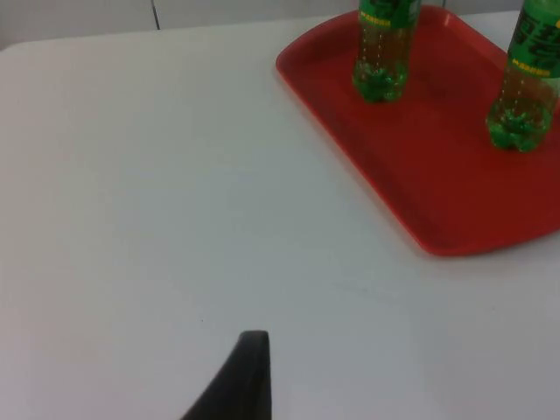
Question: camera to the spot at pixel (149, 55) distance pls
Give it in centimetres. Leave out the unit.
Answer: 68.9

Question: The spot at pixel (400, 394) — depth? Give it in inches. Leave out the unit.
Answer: 15.7

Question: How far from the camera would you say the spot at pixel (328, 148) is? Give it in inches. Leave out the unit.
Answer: 22.5

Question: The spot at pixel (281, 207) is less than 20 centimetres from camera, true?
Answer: no

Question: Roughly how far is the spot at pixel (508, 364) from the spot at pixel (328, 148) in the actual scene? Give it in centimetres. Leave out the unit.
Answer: 27.4

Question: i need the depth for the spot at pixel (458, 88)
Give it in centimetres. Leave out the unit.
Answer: 62.6

